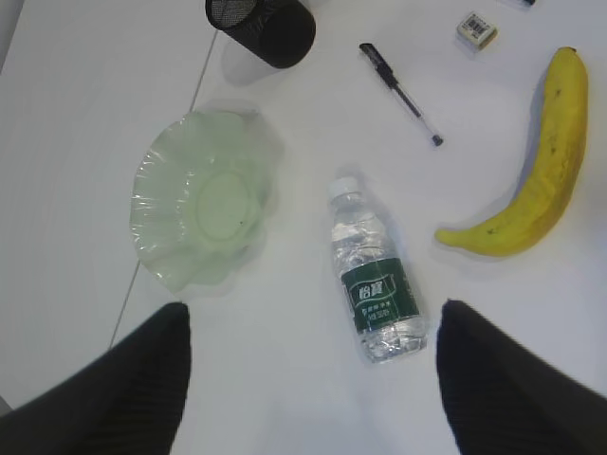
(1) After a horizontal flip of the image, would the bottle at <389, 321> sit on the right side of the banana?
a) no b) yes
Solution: b
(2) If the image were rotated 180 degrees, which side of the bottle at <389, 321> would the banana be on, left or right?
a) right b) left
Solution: b
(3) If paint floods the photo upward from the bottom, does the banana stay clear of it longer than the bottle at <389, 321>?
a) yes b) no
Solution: a
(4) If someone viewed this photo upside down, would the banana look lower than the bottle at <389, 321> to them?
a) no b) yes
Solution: b
